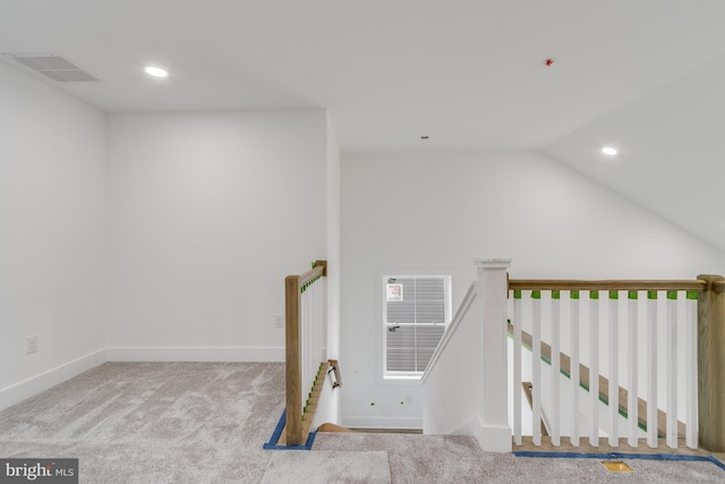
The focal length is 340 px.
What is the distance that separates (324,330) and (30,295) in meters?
2.25

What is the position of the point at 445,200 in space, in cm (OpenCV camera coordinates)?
(117, -59, 470)

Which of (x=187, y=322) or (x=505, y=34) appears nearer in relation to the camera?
(x=505, y=34)

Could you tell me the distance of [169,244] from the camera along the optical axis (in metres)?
3.16

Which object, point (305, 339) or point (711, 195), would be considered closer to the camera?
point (305, 339)

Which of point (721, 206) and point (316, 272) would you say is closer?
point (316, 272)

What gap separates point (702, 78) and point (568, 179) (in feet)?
7.41

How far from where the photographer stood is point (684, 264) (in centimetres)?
440

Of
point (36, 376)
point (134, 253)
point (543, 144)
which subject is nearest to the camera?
point (36, 376)

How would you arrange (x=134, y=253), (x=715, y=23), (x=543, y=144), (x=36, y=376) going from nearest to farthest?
(x=715, y=23) < (x=36, y=376) < (x=134, y=253) < (x=543, y=144)

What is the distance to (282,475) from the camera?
5.26 feet

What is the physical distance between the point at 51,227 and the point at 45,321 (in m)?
0.72

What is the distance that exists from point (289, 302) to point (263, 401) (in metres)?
1.03

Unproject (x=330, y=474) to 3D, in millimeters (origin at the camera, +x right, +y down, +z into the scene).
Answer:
(-155, 1111, 1606)

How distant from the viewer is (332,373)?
3.48 meters

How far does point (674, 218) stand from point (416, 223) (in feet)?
10.5

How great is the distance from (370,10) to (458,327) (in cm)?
200

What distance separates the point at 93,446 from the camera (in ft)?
6.08

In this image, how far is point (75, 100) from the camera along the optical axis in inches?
112

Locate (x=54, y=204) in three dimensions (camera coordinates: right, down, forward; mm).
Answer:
(-2418, -294, 2639)

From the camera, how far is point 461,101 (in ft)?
9.86

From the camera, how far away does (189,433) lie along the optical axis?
1970mm

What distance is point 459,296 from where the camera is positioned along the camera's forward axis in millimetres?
4691
